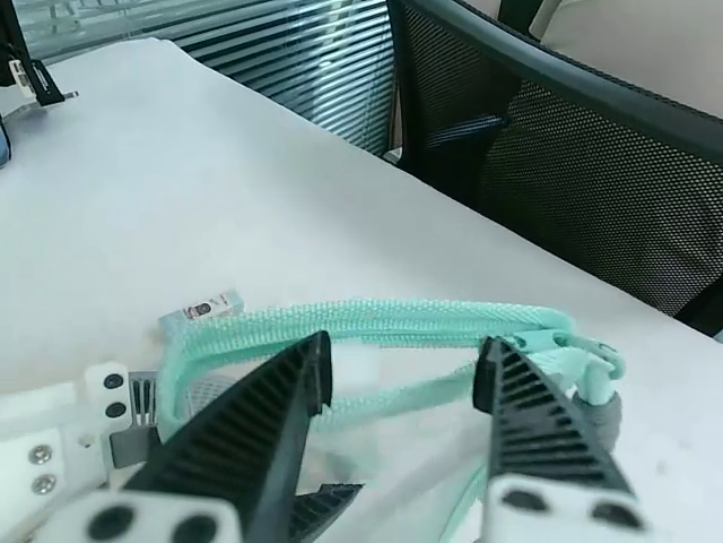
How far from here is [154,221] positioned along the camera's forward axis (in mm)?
434

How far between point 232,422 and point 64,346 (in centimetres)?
30.1

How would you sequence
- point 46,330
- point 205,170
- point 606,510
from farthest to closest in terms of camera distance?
point 205,170
point 46,330
point 606,510

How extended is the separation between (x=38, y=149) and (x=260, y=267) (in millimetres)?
242

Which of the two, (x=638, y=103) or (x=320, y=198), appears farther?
(x=320, y=198)

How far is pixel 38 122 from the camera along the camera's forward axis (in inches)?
19.45

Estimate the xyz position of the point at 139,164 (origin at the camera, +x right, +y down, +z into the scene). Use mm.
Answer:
(-219, -101, 480)

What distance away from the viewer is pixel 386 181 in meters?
0.520

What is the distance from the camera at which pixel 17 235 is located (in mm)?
395

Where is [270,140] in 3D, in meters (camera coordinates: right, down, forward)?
(-0.108, -0.138, 0.537)

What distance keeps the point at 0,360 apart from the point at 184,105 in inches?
13.02

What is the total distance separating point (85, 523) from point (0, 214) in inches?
16.94

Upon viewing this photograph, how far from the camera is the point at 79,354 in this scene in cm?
33.9

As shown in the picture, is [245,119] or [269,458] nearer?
[269,458]

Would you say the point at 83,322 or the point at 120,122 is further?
the point at 120,122

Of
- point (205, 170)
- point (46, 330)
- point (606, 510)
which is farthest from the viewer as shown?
point (205, 170)

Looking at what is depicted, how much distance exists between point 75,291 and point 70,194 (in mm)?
115

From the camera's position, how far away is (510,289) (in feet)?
1.473

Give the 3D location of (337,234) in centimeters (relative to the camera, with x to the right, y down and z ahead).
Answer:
(-3.3, -3.4, 46.3)

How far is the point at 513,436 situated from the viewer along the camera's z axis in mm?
94

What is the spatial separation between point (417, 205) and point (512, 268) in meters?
0.111

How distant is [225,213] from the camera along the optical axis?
459 mm

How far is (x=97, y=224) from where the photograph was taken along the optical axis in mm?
419
